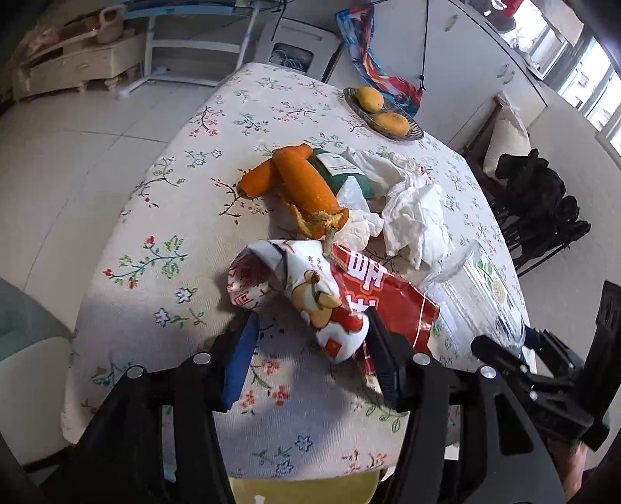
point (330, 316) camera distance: 0.099 m
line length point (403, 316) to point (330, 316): 0.049 m
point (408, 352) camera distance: 0.078 m
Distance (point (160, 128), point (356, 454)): 1.095 m
